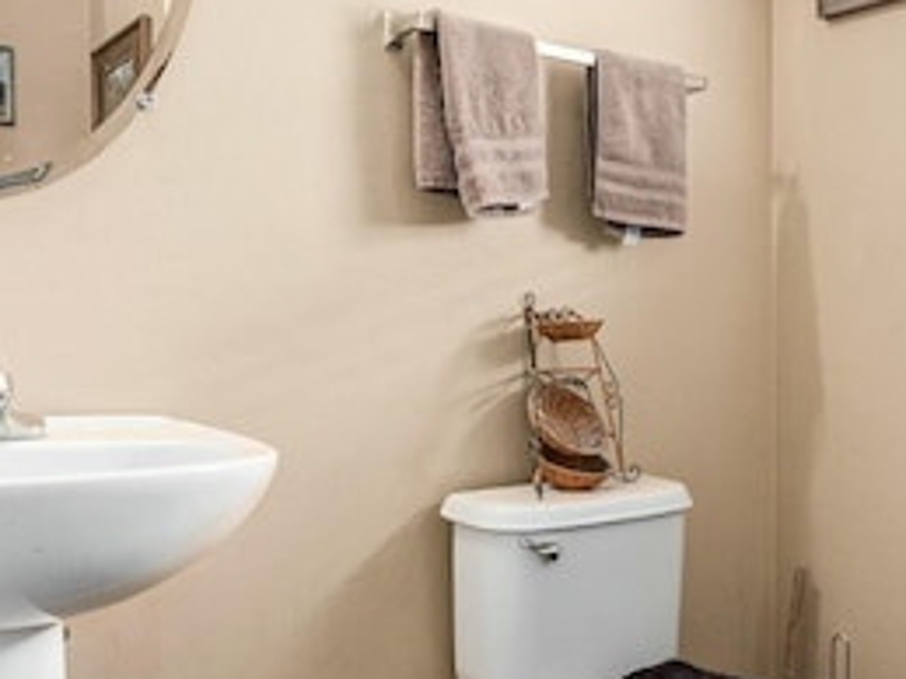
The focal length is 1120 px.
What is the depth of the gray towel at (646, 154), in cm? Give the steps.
Endpoints: (642, 58), (639, 236)
Actual size ≈ 30.5 cm
Size in the image = √((642 − 639)² + (236 − 58)²) = 178 px
Distance from the camera = focal length × actual size ÷ size in the image = 1120 × 30.5 ÷ 178 = 191.9 cm
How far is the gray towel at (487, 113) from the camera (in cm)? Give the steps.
Endpoints: (475, 18), (477, 216)
Actual size ≈ 30.1 cm
Size in the image = √((477 − 475)² + (216 − 18)²) = 198 px
Distance from the camera = focal length × actual size ÷ size in the image = 1120 × 30.1 ÷ 198 = 170.3 cm
